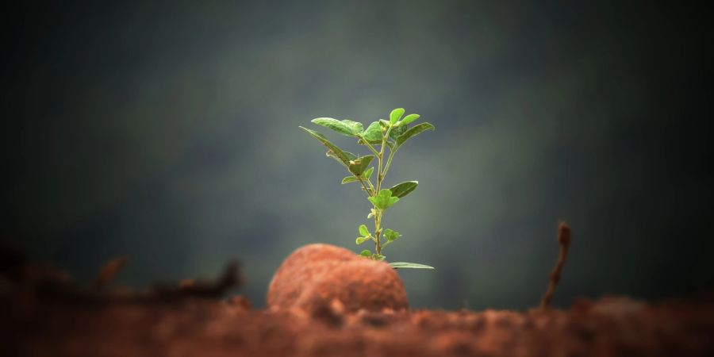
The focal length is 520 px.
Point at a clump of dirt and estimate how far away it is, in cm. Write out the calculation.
Position in the image: (334, 282)
Edge pixels: (274, 278), (404, 289)
Size in pixels = √((404 - 274)² + (289 - 278)²) = 130 px
Real size ≈ 5.2 cm
Distance from the camera = focal length · real size / size in pixels = 520 · 5.2 / 130 = 20.8 cm
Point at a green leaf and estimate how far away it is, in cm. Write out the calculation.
Position in the image: (339, 125)
Edge pixels: (312, 120), (361, 130)
Size in pixels = √((361 - 312)² + (130 - 120)²) = 50 px
Real size ≈ 2.7 cm
Distance from the camera = focal length · real size / size in pixels = 520 · 2.7 / 50 = 28.1 cm
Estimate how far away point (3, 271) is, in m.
0.133
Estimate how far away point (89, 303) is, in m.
0.127
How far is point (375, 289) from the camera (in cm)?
20.4
